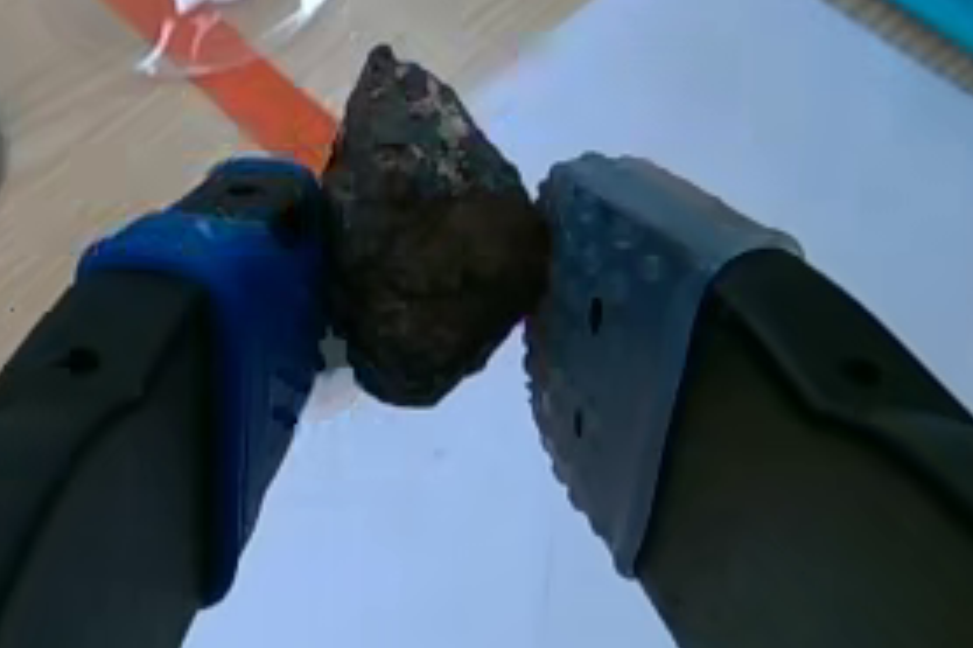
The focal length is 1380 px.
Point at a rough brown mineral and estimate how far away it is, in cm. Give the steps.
Position in the image: (439, 243)
Endpoints: (327, 290), (498, 151)
Apparent size = √((498 - 327)² + (290 - 151)²) = 220 px
Real size ≈ 2.1 cm
Distance = focal length × real size / apparent size = 1380 × 2.1 / 220 = 13.2 cm
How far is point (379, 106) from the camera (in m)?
0.13
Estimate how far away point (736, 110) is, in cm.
34.5
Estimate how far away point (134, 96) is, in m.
0.37
